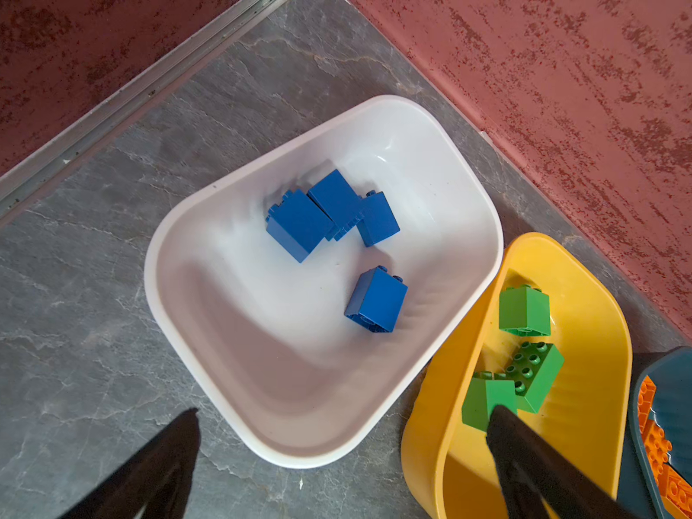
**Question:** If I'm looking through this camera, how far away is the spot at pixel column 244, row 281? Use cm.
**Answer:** around 22.5 cm

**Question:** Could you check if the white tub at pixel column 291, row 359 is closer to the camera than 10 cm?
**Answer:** no

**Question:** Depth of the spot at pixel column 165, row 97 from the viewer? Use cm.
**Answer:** around 23.5 cm

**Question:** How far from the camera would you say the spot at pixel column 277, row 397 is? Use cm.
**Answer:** around 21.5 cm

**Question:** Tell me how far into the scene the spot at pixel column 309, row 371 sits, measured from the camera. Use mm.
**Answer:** around 229 mm

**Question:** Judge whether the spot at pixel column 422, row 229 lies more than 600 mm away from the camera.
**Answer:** no

